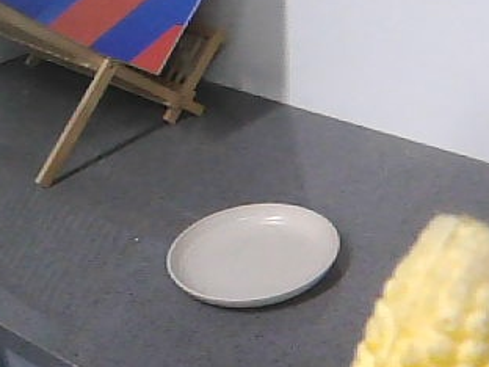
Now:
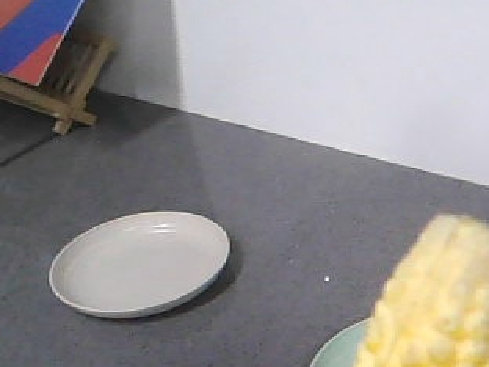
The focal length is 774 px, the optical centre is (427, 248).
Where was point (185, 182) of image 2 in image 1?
[291, 175]
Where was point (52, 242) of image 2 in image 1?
[166, 228]
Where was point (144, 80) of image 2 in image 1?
[250, 73]
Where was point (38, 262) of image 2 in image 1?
[152, 248]
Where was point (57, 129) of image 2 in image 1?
[167, 117]
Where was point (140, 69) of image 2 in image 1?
[247, 62]
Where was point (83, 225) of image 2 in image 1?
[195, 213]
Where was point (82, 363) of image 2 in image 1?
[199, 349]
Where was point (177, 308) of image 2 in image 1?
[288, 300]
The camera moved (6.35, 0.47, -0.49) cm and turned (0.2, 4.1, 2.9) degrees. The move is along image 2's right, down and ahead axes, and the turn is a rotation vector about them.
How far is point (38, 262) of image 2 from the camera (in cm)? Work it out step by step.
In image 1: (152, 248)
Lens distortion: small
Corrected for the turn = (152, 248) rotated by (-0.2, -4.1, -2.9) degrees = (88, 266)
Parallax in x = 88 - 38 = 50 px
Pixels from centre = 88 - 427 = -339 px
Depth = (focal length * move right - pixels from centre * move ahead) / parallax = (774 * 6.35 - (-339) * (-0.49)) / 50 = (4914.9 - 166.11) / 50 = 4748.79 / 50 = 95.0 cm
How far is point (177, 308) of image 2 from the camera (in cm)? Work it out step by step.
In image 1: (288, 300)
Lens distortion: small
Corrected for the turn = (288, 300) rotated by (-0.2, -4.1, -2.9) degrees = (233, 312)
Parallax in x = 233 - 177 = 56 px
Pixels from centre = 233 - 427 = -194 px
Depth = (focal length * move right - pixels from centre * move ahead) / parallax = (774 * 6.35 - (-194) * (-0.49)) / 56 = (4914.9 - 95.06) / 56 = 4819.84 / 56 = 86.1 cm
